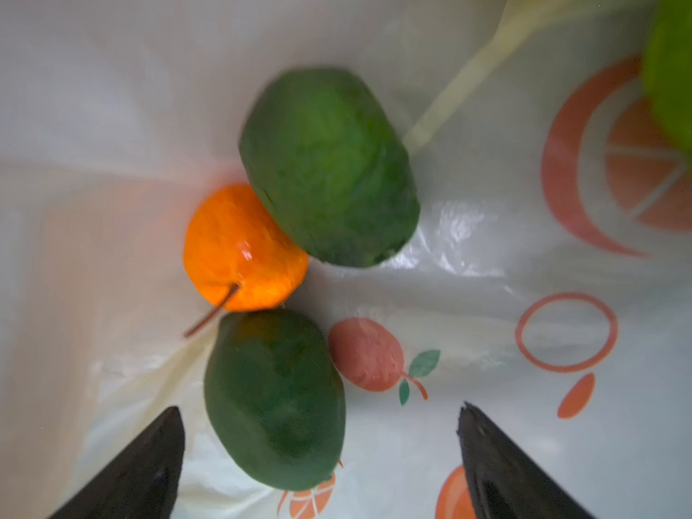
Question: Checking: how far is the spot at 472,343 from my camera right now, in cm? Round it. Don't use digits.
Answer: fifteen centimetres

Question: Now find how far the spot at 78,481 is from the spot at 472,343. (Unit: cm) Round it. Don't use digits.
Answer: forty centimetres

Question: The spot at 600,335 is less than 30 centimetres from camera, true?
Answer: yes

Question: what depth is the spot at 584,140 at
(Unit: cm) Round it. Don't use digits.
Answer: twelve centimetres

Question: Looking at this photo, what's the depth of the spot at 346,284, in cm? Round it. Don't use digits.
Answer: seventeen centimetres

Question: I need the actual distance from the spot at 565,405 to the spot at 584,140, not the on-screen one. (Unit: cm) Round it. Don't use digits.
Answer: ten centimetres

